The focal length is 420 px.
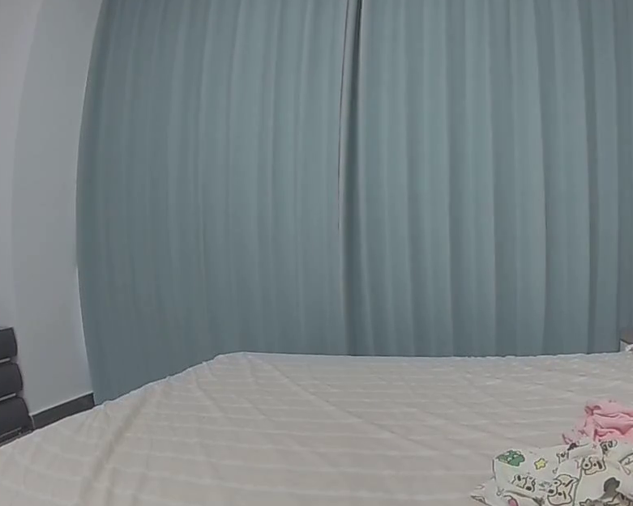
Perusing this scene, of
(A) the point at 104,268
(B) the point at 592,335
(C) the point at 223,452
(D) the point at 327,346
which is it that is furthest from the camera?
(A) the point at 104,268

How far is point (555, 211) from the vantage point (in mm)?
1629

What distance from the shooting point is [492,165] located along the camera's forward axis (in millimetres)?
1738

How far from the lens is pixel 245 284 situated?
7.204ft

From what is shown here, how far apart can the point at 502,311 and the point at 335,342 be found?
0.784 meters

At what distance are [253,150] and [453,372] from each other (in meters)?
1.472

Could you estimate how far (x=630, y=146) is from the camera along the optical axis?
1.504 metres

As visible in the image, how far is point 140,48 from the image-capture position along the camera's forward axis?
8.187 feet

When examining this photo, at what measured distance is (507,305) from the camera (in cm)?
170.0

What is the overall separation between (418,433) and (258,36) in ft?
6.863

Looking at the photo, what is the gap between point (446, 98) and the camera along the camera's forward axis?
1822mm

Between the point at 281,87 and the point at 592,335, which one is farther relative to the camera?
the point at 281,87

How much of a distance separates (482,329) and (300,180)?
110.0 centimetres

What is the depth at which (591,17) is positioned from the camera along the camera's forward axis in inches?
61.87

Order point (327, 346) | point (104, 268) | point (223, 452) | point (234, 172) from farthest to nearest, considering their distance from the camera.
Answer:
point (104, 268)
point (234, 172)
point (327, 346)
point (223, 452)

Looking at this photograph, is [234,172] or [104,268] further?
[104,268]

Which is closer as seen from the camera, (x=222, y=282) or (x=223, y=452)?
(x=223, y=452)

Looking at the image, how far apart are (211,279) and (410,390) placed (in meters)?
1.430

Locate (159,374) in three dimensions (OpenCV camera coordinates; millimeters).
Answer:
(-923, 649, 2436)

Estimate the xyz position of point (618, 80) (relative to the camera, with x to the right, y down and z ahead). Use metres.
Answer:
(1.275, -0.857, 1.524)

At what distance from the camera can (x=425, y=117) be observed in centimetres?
185.6

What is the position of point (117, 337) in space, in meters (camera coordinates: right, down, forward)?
(-1.210, 0.455, 2.561)

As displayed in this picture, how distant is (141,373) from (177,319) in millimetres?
456
